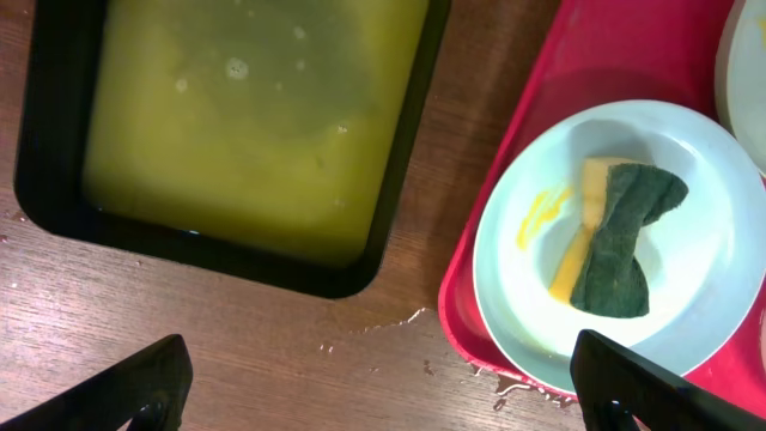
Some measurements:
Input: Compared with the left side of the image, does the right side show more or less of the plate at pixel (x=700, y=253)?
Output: more
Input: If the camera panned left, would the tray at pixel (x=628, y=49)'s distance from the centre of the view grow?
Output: yes
